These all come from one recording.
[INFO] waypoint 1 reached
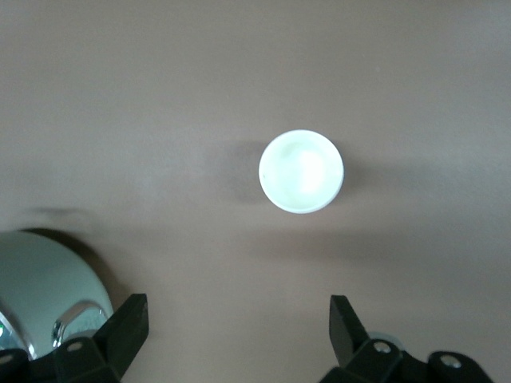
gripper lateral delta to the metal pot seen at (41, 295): left by 20.1 cm
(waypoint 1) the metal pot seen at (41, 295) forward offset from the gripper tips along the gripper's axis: 13.0 cm
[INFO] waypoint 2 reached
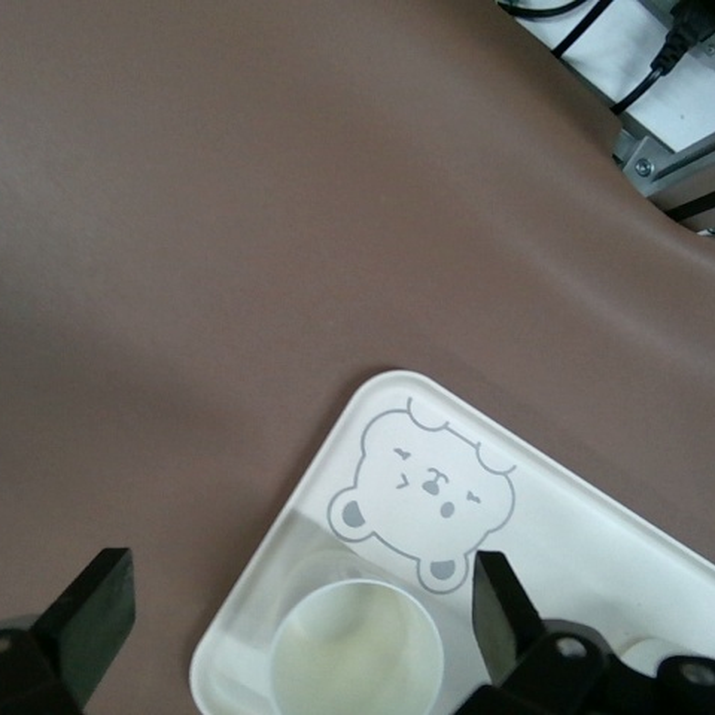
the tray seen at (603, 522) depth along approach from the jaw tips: 18.3 cm
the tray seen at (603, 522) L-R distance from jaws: right by 17.1 cm
